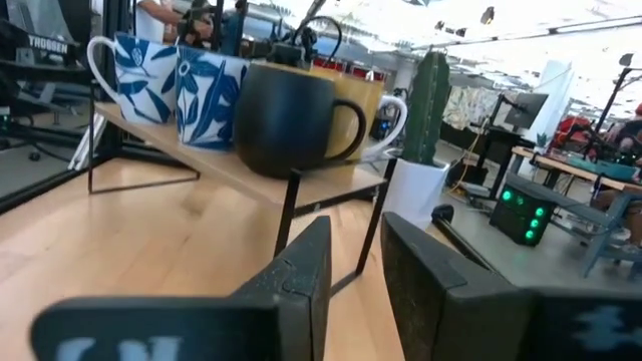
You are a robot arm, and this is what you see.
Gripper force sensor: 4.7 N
Query: What's the length of the vector from the shelf @ x=198, y=154 to pixel x=162, y=57 in cm?
Result: About 13.4 centimeters
Query: The shelf @ x=198, y=154 is how far from the camera in cm?
Result: About 35.0 centimeters
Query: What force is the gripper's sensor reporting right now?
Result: The gripper force sensor reads 4.7 N.
Query: Would you say pixel x=409, y=326 lies more than 6 centimeters from where the camera is? Yes or no?
Result: Yes
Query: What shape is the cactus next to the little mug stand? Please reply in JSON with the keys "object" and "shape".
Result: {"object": "cactus", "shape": "tall upright column with ridges"}
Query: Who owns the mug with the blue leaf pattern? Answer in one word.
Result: Unknown
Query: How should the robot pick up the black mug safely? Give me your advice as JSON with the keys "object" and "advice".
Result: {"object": "black mug", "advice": "Grip it gently by the handle, keep it upright, and lift it clear without bumping the mugs beside it."}
